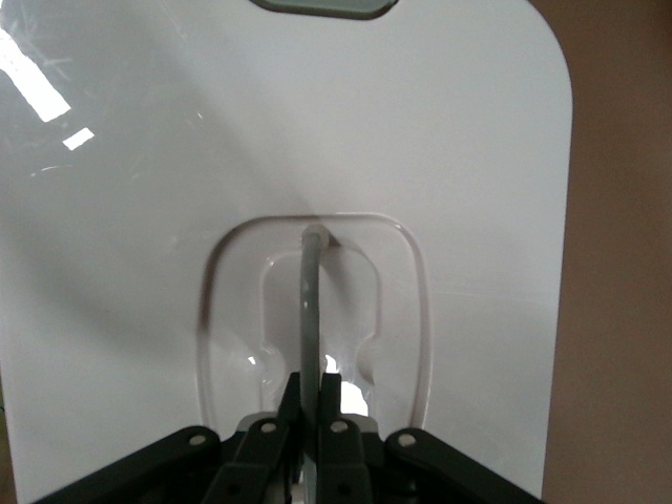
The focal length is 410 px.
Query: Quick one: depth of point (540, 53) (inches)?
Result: About 6.1 in from the camera.
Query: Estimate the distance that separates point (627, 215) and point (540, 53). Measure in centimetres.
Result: Approximately 41.0 cm.
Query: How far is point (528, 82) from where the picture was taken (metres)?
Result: Its depth is about 0.157 m.
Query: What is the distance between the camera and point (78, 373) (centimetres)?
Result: The depth is 15.3 cm.
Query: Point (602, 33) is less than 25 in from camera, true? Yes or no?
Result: yes
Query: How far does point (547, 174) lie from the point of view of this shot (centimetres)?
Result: It's 16.4 cm away.
